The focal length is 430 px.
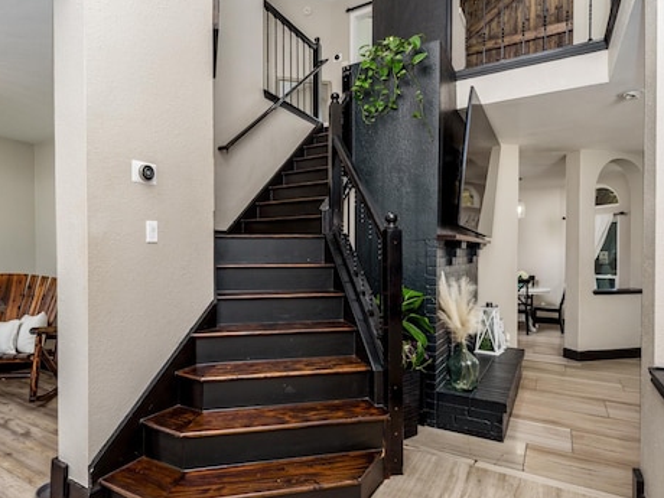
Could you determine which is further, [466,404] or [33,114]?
[33,114]

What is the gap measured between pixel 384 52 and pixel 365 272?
64.7 inches

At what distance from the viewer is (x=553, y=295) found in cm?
807

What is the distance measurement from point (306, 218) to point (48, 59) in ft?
7.20

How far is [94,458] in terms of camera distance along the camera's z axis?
6.12 feet

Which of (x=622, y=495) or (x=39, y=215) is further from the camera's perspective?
(x=39, y=215)

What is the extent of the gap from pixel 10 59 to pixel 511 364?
4369mm

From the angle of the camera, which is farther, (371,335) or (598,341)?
(598,341)

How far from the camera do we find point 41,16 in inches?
84.8

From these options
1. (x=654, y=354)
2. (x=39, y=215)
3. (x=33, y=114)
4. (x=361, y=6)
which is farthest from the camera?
(x=361, y=6)

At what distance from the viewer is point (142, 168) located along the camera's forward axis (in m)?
2.05

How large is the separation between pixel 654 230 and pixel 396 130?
187cm

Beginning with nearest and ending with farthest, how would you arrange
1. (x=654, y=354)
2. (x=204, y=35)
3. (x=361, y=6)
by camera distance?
(x=654, y=354), (x=204, y=35), (x=361, y=6)

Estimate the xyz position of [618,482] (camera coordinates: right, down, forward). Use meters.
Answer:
(1.46, 1.21, 2.33)

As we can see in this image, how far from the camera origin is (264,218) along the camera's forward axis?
4035 mm

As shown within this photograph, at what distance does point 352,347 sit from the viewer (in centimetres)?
263

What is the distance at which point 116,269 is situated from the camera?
194cm

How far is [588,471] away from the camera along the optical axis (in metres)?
2.44

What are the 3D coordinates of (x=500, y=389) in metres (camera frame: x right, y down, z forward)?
(1.16, 0.98, 3.09)

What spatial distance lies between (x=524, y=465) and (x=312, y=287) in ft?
5.32

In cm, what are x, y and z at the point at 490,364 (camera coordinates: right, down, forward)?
(133, 98, 376)

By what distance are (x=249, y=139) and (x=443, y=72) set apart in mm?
1874

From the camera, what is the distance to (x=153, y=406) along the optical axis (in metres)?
2.14
